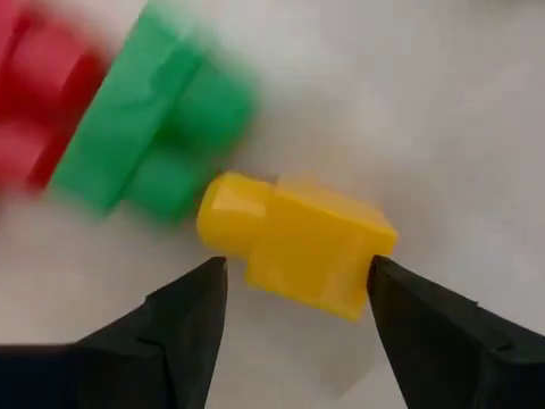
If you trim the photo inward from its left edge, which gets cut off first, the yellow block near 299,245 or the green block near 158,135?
the green block
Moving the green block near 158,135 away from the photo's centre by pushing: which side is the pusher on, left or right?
right
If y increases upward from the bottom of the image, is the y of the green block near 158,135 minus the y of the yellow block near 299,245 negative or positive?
positive
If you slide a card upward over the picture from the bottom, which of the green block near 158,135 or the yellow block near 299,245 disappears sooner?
the yellow block
